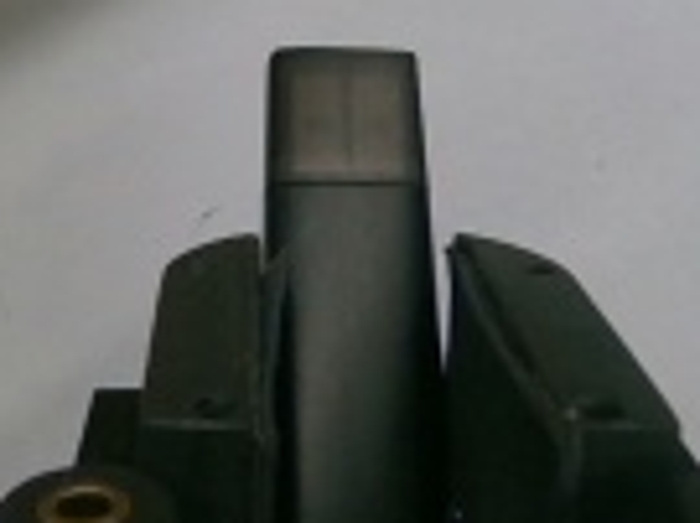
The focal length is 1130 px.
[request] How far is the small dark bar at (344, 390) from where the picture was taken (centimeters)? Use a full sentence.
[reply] The depth of the small dark bar at (344, 390) is 8.9 centimetres.
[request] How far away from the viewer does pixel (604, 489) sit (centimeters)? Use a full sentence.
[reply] The z-distance from the camera to pixel (604, 489) is 7.4 centimetres.
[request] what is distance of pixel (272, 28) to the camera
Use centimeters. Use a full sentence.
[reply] The camera depth at pixel (272, 28) is 25.6 centimetres.
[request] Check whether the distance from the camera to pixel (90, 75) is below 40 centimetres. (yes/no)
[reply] yes
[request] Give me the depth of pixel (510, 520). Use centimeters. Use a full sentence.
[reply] Seen from the camera, pixel (510, 520) lies at a depth of 8.1 centimetres.
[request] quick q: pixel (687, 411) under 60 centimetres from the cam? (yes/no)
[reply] yes
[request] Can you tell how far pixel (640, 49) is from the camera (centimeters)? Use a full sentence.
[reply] From where the picture was taken, pixel (640, 49) is about 27.0 centimetres away.
